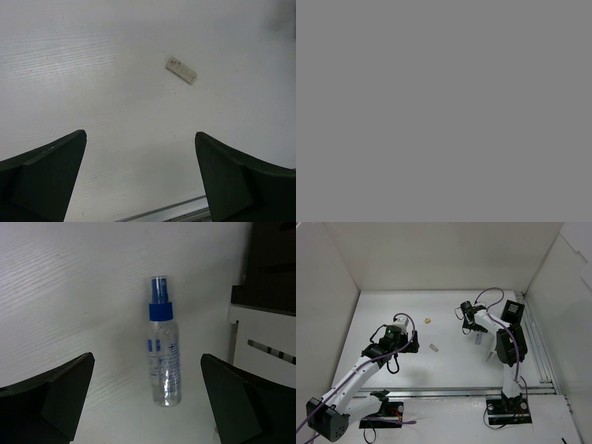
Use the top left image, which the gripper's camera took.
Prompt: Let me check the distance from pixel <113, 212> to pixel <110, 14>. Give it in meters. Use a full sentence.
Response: Pixel <113, 212> and pixel <110, 14> are 0.329 meters apart.

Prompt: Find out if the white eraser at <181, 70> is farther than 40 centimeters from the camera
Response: no

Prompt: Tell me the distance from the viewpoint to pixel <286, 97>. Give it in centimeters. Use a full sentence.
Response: Pixel <286, 97> sits 35.4 centimeters from the camera.

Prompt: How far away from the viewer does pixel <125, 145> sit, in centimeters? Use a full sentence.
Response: From the lens, pixel <125, 145> is about 30.1 centimeters away.

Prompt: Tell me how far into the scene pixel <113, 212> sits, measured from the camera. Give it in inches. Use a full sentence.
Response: From the lens, pixel <113, 212> is about 11.9 inches away.

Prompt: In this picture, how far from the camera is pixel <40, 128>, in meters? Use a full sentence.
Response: The z-distance from the camera to pixel <40, 128> is 0.278 meters.

